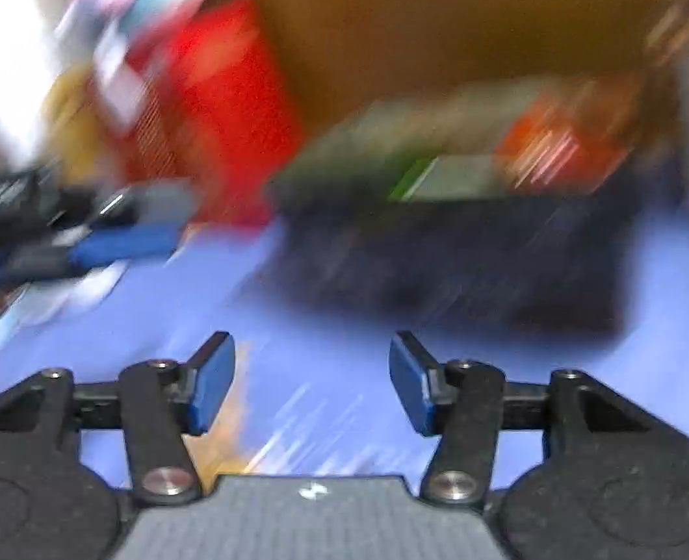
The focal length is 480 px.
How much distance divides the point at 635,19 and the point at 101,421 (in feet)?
1.071

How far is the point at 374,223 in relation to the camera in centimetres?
23.4

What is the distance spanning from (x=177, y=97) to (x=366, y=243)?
0.820ft

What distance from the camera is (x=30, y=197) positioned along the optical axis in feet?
0.517

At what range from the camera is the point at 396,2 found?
1.087 ft

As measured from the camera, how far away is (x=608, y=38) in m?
0.247

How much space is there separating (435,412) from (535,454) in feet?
0.323

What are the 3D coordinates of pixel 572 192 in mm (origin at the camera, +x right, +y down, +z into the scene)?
(87, -31, 167)

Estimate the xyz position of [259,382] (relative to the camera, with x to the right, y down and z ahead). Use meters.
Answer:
(-0.045, 0.057, 0.258)

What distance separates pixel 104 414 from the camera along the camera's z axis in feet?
0.265

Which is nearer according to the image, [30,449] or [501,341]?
[30,449]

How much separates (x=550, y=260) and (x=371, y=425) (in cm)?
10.4

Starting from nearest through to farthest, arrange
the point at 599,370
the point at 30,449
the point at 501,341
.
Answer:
the point at 30,449, the point at 599,370, the point at 501,341

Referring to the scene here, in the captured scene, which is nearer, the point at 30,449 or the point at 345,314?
the point at 30,449

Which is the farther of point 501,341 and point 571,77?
point 571,77

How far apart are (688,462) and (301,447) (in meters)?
0.176

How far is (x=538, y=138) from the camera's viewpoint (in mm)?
226

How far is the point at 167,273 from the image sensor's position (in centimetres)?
42.5

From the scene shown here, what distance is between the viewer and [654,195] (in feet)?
0.813

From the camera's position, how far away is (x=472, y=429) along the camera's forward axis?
7.4 centimetres

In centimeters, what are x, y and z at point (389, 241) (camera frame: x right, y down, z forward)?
(2.2, -1.9, 23.5)

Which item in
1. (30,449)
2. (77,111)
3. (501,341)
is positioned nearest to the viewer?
(30,449)

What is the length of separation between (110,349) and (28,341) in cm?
16.4
